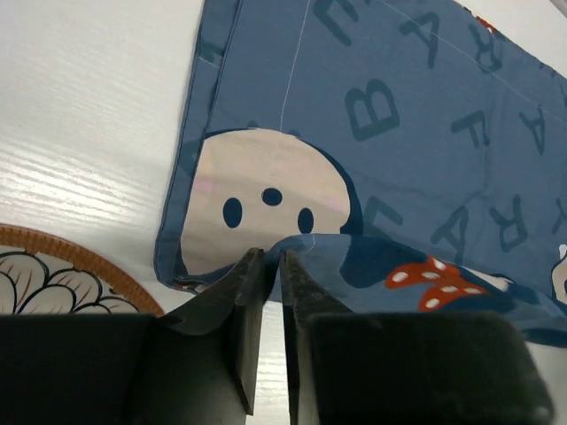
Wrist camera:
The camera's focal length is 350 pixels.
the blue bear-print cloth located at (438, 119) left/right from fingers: Right: 15.4 centimeters.
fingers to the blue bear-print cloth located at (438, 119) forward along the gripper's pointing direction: 20.3 centimeters.
